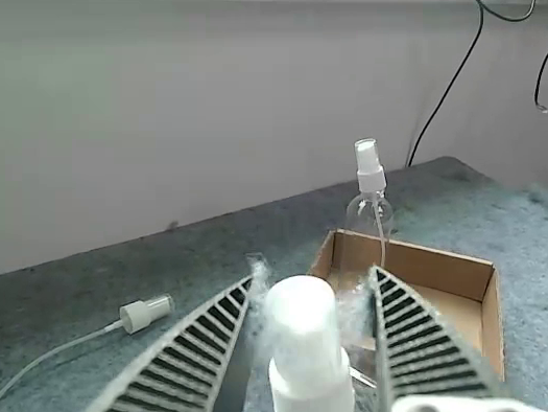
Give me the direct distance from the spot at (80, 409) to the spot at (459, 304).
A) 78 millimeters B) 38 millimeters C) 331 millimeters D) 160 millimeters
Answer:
C
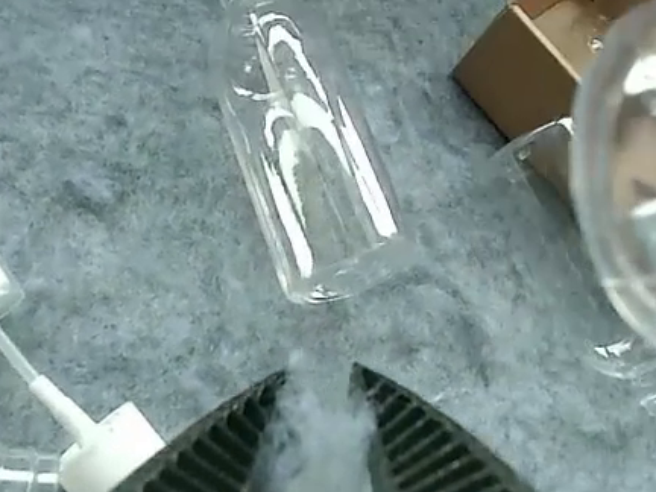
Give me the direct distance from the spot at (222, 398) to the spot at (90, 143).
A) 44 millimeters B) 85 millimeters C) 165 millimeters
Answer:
B
